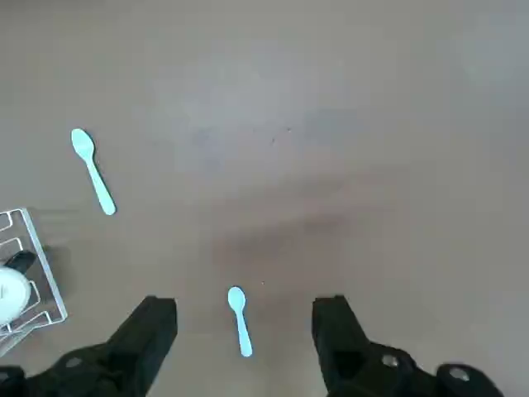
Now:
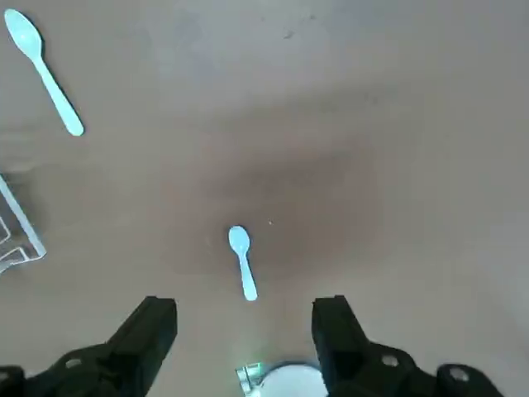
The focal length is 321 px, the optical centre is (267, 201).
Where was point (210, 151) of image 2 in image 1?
[214, 225]
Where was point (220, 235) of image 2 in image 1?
[220, 296]
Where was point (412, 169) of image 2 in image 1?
[374, 236]
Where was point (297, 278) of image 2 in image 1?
[287, 334]
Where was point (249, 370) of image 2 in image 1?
out of view
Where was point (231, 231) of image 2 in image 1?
[229, 291]
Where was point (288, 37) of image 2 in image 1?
[272, 143]
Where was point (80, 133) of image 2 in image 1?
[112, 213]
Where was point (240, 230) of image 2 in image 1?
[237, 290]
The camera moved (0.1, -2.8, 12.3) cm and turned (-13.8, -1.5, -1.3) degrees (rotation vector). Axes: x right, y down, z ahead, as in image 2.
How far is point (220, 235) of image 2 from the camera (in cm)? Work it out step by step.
Same point in image 1: (220, 296)
Lens distortion: small
With the camera's turn undone = (220, 296) rotated by (13.8, 1.5, 1.3) degrees = (229, 215)
Shift in y = 215 - 235 = -20 px
Pixels from centre = 215 - 201 = 14 px
Depth = (focal length · move down - pixels from centre · move ahead) / shift = (321 · (-2.8) - 14 · 12.3) / (-20) = (-898.8 - 172.2) / (-20) = -1071 / (-20) = 53.5 cm
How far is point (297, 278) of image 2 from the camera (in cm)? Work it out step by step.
Same point in image 1: (287, 334)
Lens distortion: small
With the camera's turn undone = (287, 334) rotated by (13.8, 1.5, 1.3) degrees = (292, 251)
Shift in y = 251 - 278 = -27 px
Pixels from centre = 251 - 201 = 50 px
Depth = (focal length · move down - pixels from centre · move ahead) / shift = (321 · (-2.8) - 50 · 12.3) / (-27) = (-898.8 - 615) / (-27) = -1513.8 / (-27) = 56.1 cm
